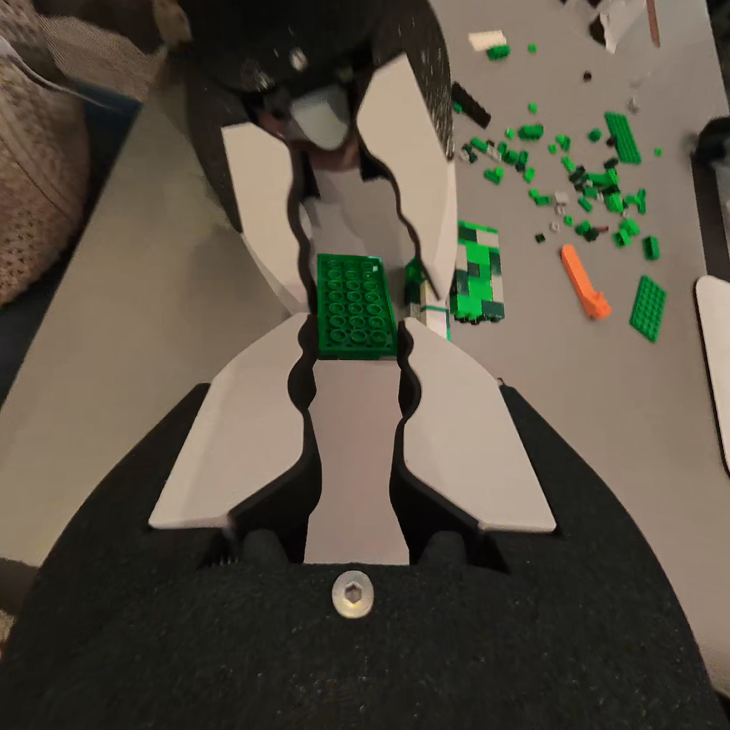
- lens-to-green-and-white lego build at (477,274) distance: 21 cm.
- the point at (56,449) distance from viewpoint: 18 cm.
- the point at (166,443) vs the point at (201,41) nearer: The point at (166,443).
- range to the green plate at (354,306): 15 cm.
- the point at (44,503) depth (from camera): 17 cm.
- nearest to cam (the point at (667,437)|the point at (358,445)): The point at (358,445).
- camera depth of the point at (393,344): 14 cm.
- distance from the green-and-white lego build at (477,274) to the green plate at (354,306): 9 cm.
